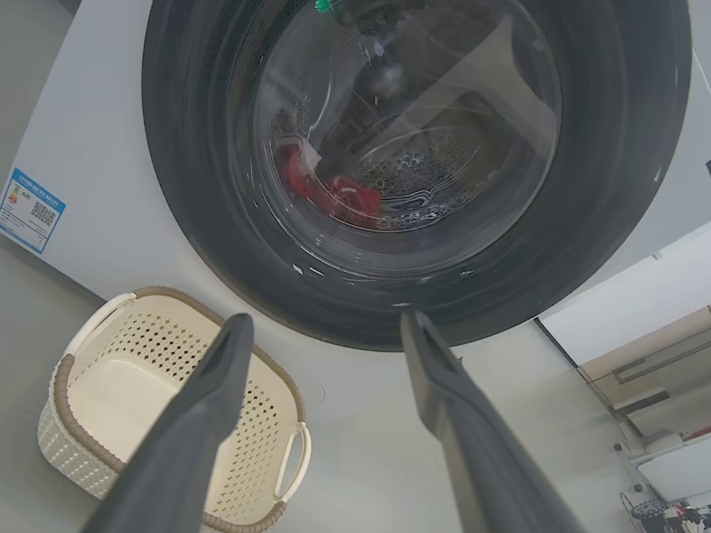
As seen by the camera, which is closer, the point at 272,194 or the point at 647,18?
the point at 647,18

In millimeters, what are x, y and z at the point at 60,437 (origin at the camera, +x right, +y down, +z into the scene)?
(-257, 149, 295)

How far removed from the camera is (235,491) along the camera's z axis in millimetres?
444

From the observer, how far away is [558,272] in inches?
16.06

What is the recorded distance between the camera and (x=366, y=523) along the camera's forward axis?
2.570 ft

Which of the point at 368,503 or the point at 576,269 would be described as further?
the point at 368,503

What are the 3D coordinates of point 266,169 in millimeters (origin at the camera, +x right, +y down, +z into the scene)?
(-100, -110, 426)

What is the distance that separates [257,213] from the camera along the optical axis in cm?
42.6

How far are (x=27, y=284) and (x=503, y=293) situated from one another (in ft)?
1.933

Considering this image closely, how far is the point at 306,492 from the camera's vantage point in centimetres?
68.1

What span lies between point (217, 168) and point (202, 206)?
43 mm

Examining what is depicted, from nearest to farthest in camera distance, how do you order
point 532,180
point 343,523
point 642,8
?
point 642,8
point 532,180
point 343,523

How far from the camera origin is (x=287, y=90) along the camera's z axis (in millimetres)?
390

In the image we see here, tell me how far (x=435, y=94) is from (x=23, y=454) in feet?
1.900

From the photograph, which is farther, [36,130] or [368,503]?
[368,503]

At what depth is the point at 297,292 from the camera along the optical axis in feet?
1.479

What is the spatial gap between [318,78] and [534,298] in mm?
328

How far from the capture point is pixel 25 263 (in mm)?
456

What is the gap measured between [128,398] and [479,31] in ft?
1.916

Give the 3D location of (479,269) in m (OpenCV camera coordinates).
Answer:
(0.139, 0.004, 0.441)

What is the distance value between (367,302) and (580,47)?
312mm

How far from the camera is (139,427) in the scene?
18.26 inches

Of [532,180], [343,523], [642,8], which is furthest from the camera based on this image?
[343,523]
